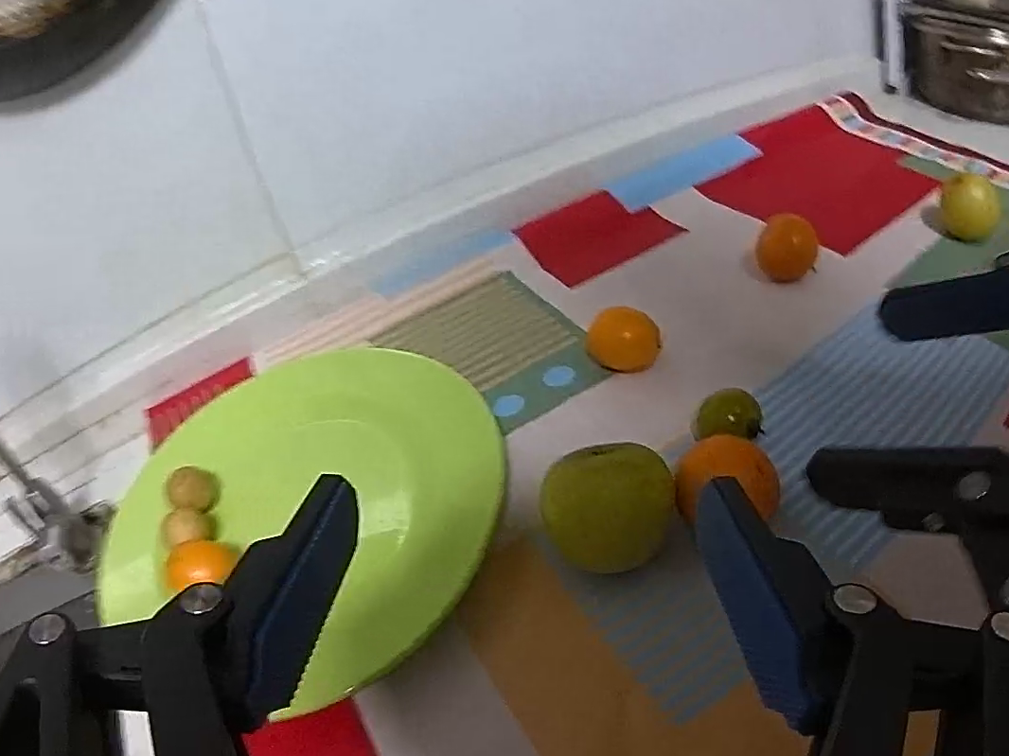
Is the green apple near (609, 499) narrower than a width of 3 cm? Reply YES or NO.
NO.
Horizontally in the image, is the green apple on the left or the right of the lime-green plate near (393, 422)?
right
Is the width of the smaller orange fruit near (625, 341) smaller than 8.4 cm? Reply YES or NO.
YES.
For a robot that picked up the lime-green plate near (393, 422), which way would it carry it to reach the smaller orange fruit near (625, 341), left or right in the frame?
right
Seen from the camera, does the smaller orange fruit near (625, 341) have to move closer or farther to get over to the green apple?
closer
does moving the green apple to the lime-green plate near (393, 422) mean bringing it closer to the camera or farther from the camera?
farther
For the smaller orange fruit near (625, 341) to reach the green apple, which vertical direction in the image does it need to move?
down
